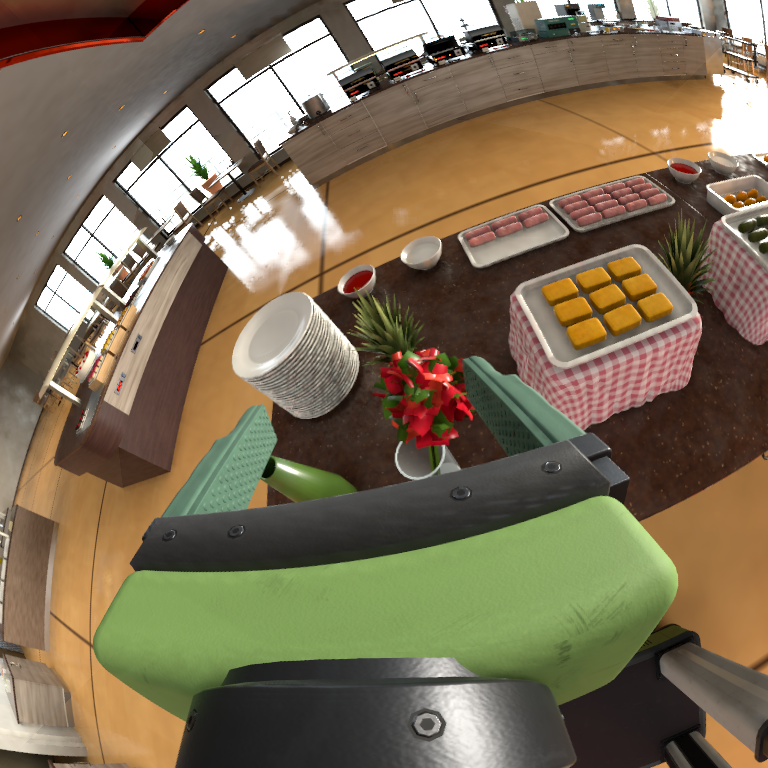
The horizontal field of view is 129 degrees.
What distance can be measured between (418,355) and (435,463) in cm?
20.8

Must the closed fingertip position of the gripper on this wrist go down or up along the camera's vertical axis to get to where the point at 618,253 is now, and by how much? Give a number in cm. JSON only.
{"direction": "up", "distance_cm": 23.2}

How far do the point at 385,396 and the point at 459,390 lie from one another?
0.092 m

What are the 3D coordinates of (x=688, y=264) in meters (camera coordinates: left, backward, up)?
(-0.566, -0.427, 0.222)

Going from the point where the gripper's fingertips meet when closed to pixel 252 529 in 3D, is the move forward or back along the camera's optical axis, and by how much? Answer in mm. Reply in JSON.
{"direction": "back", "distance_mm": 118}

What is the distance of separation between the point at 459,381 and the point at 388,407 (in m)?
0.089

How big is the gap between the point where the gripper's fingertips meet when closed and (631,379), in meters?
0.456

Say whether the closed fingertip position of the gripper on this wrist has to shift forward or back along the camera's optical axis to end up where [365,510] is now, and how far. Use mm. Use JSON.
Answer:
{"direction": "back", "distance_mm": 117}

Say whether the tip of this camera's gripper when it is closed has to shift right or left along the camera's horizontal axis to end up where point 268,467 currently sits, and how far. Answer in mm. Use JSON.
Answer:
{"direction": "left", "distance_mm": 176}

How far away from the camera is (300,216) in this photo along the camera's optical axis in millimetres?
3867

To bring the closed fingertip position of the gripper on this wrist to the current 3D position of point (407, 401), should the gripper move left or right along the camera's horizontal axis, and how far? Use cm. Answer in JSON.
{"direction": "right", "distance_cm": 3.6}

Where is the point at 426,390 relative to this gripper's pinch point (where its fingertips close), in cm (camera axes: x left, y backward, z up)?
(-5.6, -18.1, 0.3)

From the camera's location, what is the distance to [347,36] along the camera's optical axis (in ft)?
13.922

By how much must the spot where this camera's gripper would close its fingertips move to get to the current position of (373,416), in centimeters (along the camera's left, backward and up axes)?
(1.2, -54.2, -6.0)

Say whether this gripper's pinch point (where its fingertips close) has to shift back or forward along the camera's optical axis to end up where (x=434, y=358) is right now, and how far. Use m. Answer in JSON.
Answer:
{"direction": "forward", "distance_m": 0.187}

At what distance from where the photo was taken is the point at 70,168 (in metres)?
2.889

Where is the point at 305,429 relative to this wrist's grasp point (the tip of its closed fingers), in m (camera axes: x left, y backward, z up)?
(0.177, -0.611, -0.099)

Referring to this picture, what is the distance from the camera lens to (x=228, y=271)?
404.2 centimetres

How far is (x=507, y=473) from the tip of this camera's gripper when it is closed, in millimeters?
123

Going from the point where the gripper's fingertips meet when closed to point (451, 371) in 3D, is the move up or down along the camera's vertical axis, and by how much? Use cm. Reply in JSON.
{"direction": "up", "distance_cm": 2.4}
